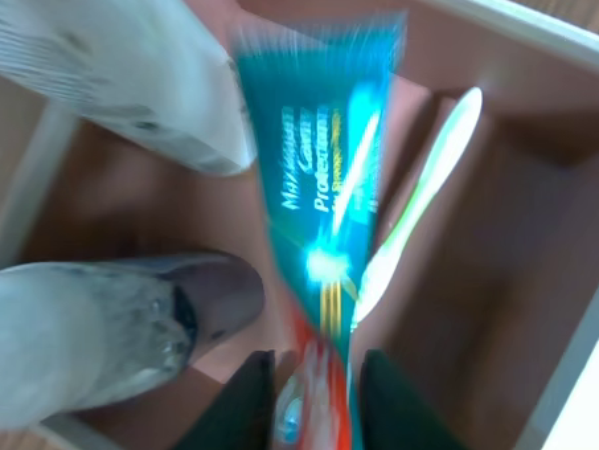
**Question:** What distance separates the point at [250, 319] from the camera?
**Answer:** In this image, the depth of the point at [250, 319] is roughly 22.0 centimeters.

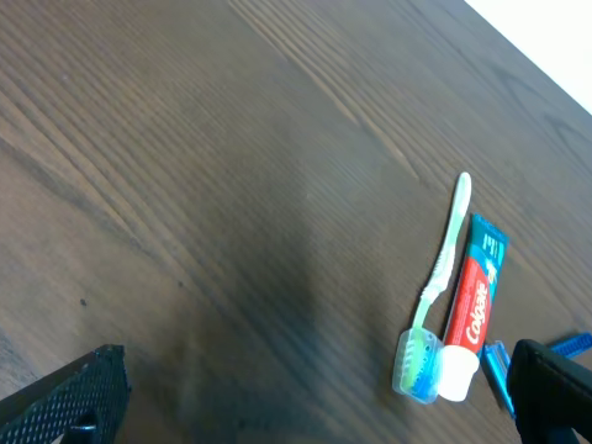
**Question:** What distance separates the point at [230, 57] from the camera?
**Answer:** In this image, the depth of the point at [230, 57] is roughly 28.3 centimeters.

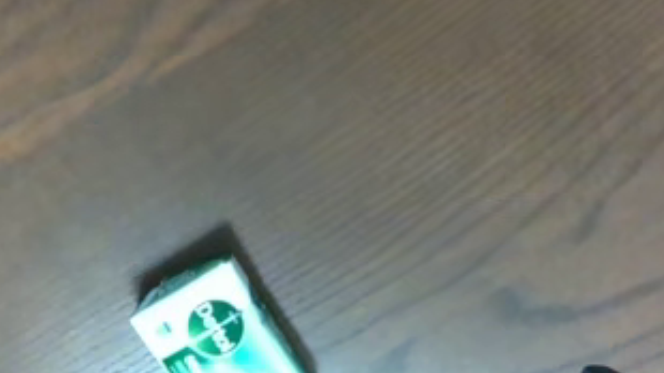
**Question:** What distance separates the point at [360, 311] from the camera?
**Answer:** In this image, the depth of the point at [360, 311] is roughly 36.4 centimeters.

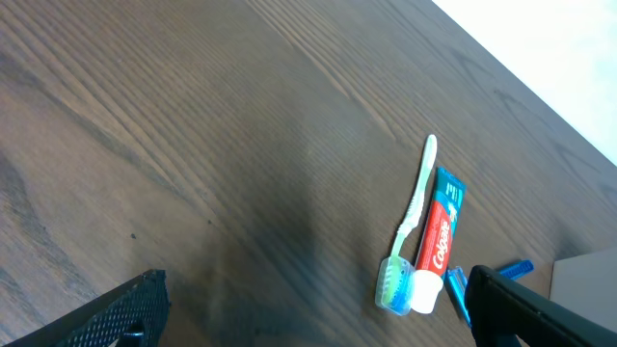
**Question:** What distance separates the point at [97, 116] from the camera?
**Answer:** In this image, the depth of the point at [97, 116] is roughly 19.4 centimeters.

